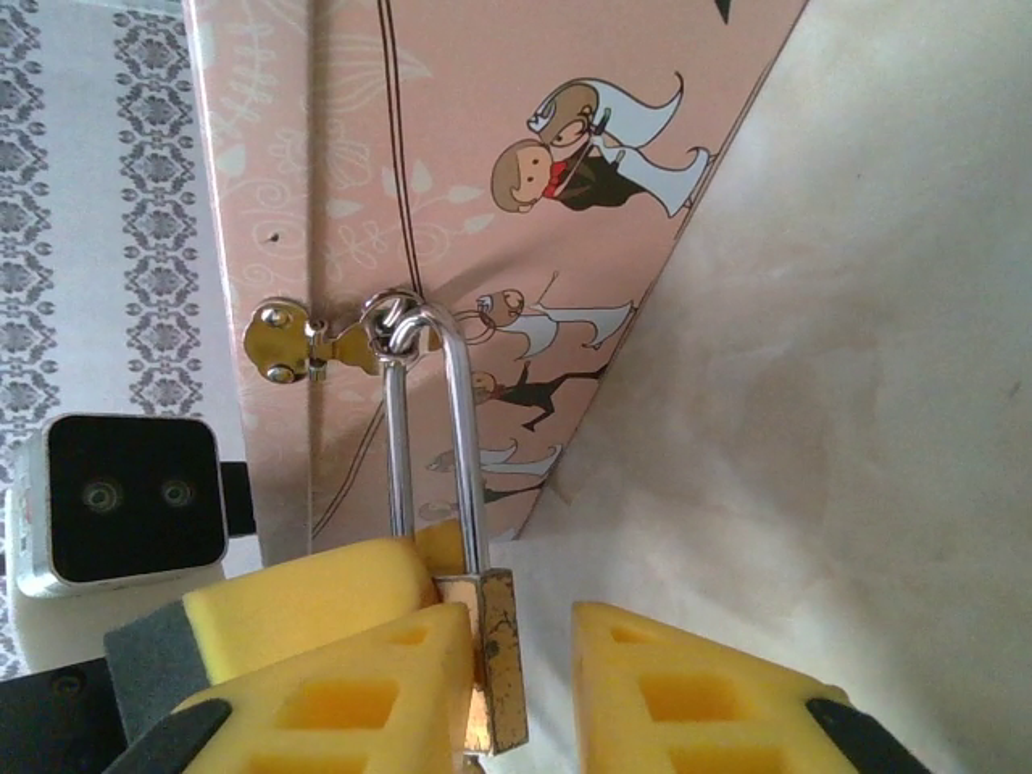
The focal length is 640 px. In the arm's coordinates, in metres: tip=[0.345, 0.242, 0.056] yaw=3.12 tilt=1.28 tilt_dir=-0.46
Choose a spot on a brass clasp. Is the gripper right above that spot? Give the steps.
Brass clasp: pixel (303, 344)
Where the gripper would land: (769, 597)
Offset right in the picture ≈ -0.031 m
Offset up in the picture ≈ 0.043 m
Picture right, in the arm's axes = (cos(yaw), sin(yaw)) = (cos(3.12), sin(3.12)) = (-1.000, 0.022)
Picture up, in the arm's axes = (-sin(yaw), cos(yaw)) = (-0.022, -1.000)
Move = offset right * picture right + offset up * picture up = -0.031 * (-1.000, 0.022) + 0.043 * (-0.022, -1.000) = (0.030, -0.044) m
New position = tip + move = (0.345, 0.242) + (0.030, -0.044) = (0.375, 0.198) m
Distance to move = sqrt(0.030^2 + (-0.044)^2) = 0.053 m
Lined up (within 0.02 m)? 0.053 >= 0.02, so no
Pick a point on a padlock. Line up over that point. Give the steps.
Padlock: pixel (499, 661)
Where the gripper would land: (769, 597)
Offset right in the picture ≈ -0.004 m
Offset up in the picture ≈ -0.006 m
Picture right, in the arm's axes = (cos(yaw), sin(yaw)) = (cos(3.12), sin(3.12)) = (-1.000, 0.022)
Picture up, in the arm's axes = (-sin(yaw), cos(yaw)) = (-0.022, -1.000)
Move = offset right * picture right + offset up * picture up = -0.004 * (-1.000, 0.022) + (-0.006) * (-0.022, -1.000) = (0.004, 0.006) m
New position = tip + move = (0.345, 0.242) + (0.004, 0.006) = (0.349, 0.248) m
Distance to move = sqrt(0.004^2 + 0.006^2) = 0.007 m
Lined up to begin with (within 0.02 m)? 0.007 < 0.02, so yes
